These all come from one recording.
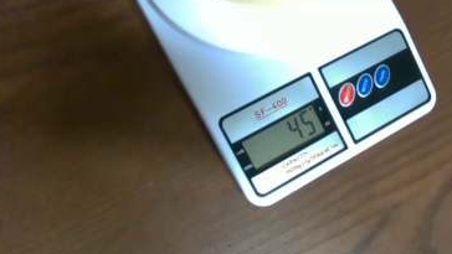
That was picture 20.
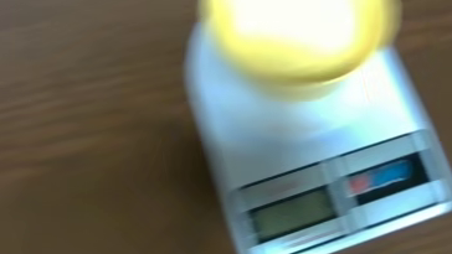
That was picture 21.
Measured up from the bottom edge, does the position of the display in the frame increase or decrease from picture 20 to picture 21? decrease
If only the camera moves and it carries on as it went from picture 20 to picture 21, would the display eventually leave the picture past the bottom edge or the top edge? the bottom edge
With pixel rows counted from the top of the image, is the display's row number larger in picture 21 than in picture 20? yes
